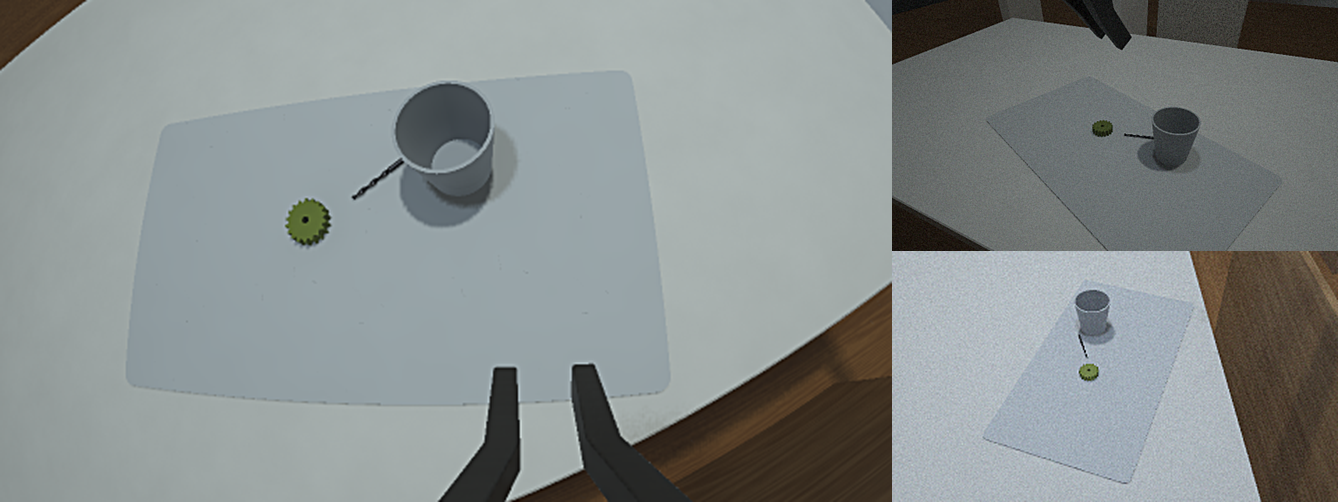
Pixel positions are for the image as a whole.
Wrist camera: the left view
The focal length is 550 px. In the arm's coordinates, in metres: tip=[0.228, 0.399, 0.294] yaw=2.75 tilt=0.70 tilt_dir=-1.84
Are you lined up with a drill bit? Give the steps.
Drill bit: pixel (385, 174)
Going straight down, the gripper lands at: (557, 392)
Error right in the picture ≈ -0.148 m
Error up in the picture ≈ 0.196 m
Picture right, in the arm's axes = (cos(yaw), sin(yaw)) = (cos(2.75), sin(2.75)) = (-0.924, 0.382)
Picture up, in the arm's axes = (-sin(yaw), cos(yaw)) = (-0.382, -0.924)
Move = error right × picture right + error up × picture up = -0.148 × (-0.924, 0.382) + 0.196 × (-0.382, -0.924) = (0.062, -0.238) m
New position = tip + move = (0.228, 0.399) + (0.062, -0.238) = (0.290, 0.161) m
Distance to move = √(0.062² + (-0.238)²) = 0.246 m
Lined up (within 0.02 m)? 0.246 ≥ 0.02, so no
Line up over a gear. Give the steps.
Gear: pixel (307, 223)
Going straight down, the gripper lands at: (557, 392)
Error right in the picture ≈ -0.217 m
Error up in the picture ≈ 0.149 m
Picture right, in the arm's axes = (cos(yaw), sin(yaw)) = (cos(2.75), sin(2.75)) = (-0.924, 0.382)
Picture up, in the arm's axes = (-sin(yaw), cos(yaw)) = (-0.382, -0.924)
Move = error right × picture right + error up × picture up = -0.217 × (-0.924, 0.382) + 0.149 × (-0.382, -0.924) = (0.144, -0.221) m
New position = tip + move = (0.228, 0.399) + (0.144, -0.221) = (0.372, 0.178) m
Distance to move = √(0.144² + (-0.221)²) = 0.264 m
Lined up before the move (within 0.02 m)? 0.264 ≥ 0.02, so no
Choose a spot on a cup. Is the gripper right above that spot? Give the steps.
Cup: pixel (446, 136)
Going straight down, the gripper lands at: (557, 392)
Error right in the picture ≈ -0.089 m
Error up in the picture ≈ 0.225 m
Picture right, in the arm's axes = (cos(yaw), sin(yaw)) = (cos(2.75), sin(2.75)) = (-0.924, 0.382)
Picture up, in the arm's axes = (-sin(yaw), cos(yaw)) = (-0.382, -0.924)
Move = error right × picture right + error up × picture up = -0.089 × (-0.924, 0.382) + 0.225 × (-0.382, -0.924) = (-0.004, -0.242) m
New position = tip + move = (0.228, 0.399) + (-0.004, -0.242) = (0.224, 0.157) m
Distance to move = √((-0.004)² + (-0.242)²) = 0.242 m
Lined up (within 0.02 m)? 0.242 ≥ 0.02, so no
